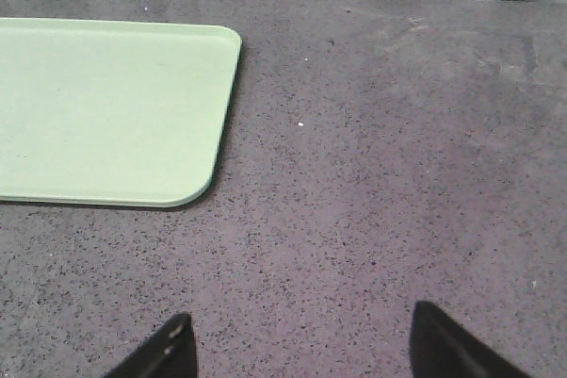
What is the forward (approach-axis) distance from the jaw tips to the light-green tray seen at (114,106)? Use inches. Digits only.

14.0

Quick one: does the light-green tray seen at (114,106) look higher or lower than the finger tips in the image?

higher

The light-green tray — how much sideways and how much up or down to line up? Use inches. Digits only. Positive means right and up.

[-7.2, 0.5]

